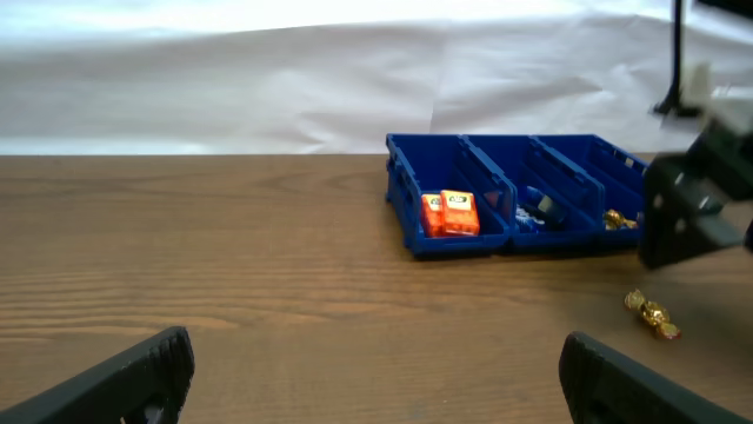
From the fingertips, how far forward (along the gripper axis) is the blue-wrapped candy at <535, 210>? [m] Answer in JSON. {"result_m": 0.353}
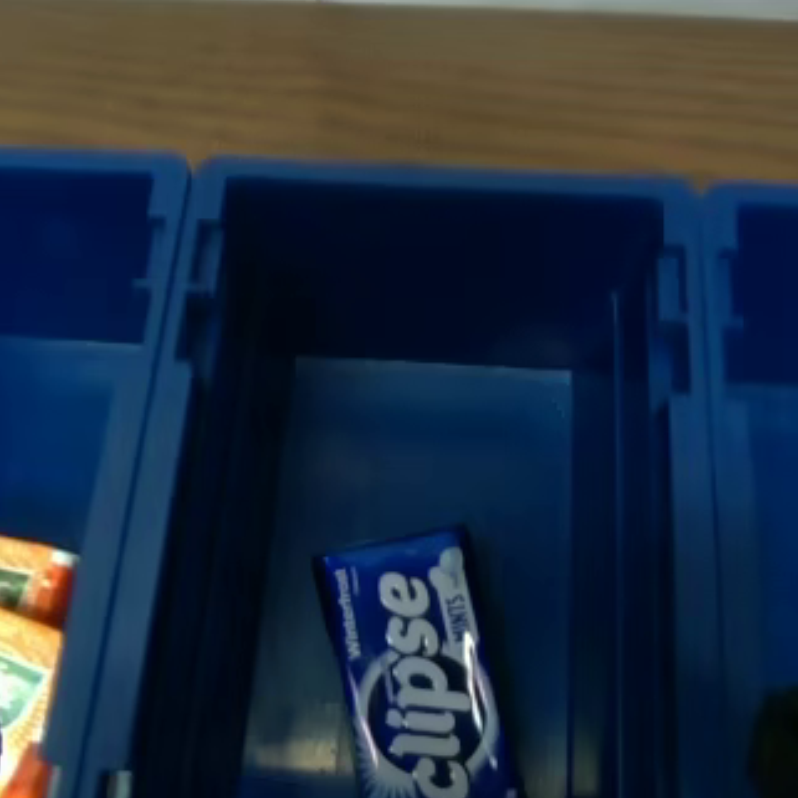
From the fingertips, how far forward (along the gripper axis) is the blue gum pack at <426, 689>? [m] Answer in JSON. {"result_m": 0.058}
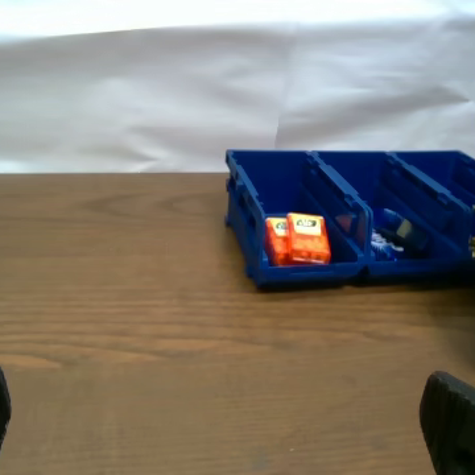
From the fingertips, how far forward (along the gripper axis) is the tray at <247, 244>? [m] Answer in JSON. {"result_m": 0.303}
